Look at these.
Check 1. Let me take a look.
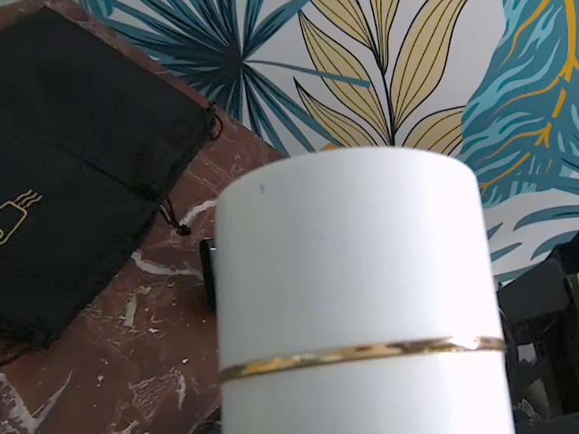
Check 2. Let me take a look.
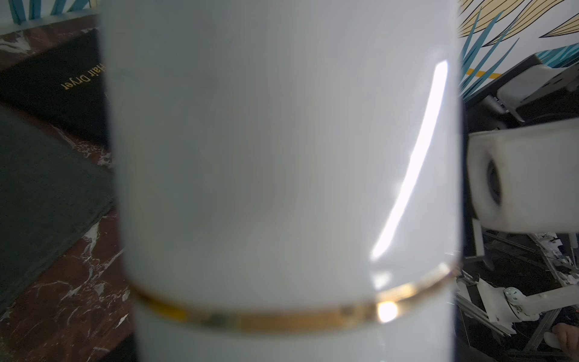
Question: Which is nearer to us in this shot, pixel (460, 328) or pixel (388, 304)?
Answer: It's pixel (388, 304).

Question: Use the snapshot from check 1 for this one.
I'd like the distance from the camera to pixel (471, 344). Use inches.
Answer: About 4.0 inches from the camera.

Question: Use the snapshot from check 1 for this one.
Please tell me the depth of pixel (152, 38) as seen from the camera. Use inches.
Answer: Looks like 33.9 inches.

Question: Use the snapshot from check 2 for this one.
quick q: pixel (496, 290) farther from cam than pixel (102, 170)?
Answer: Yes.

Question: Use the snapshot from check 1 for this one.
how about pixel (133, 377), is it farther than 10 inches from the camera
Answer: Yes.

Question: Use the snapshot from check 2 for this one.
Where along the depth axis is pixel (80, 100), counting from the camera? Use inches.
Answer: Maybe 13.9 inches.

